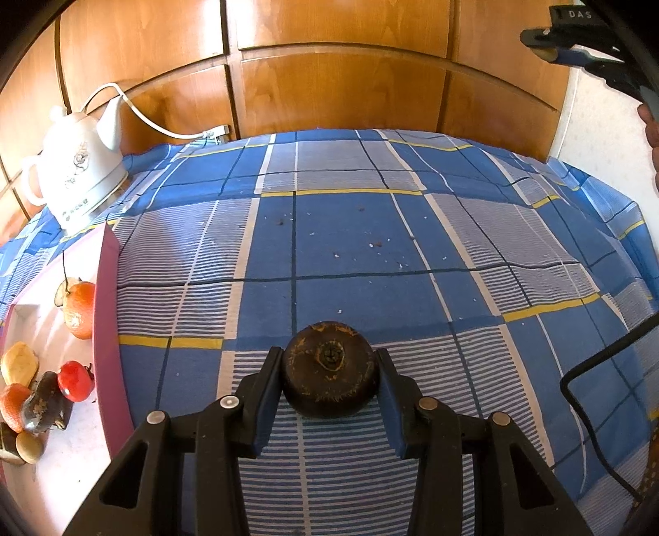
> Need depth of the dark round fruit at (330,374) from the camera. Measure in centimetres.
~9.6 centimetres
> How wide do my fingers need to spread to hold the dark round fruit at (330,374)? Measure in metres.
~0.040 metres
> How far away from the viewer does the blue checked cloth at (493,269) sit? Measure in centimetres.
~17.2 centimetres
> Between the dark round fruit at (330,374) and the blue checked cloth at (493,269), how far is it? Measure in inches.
~6.3 inches
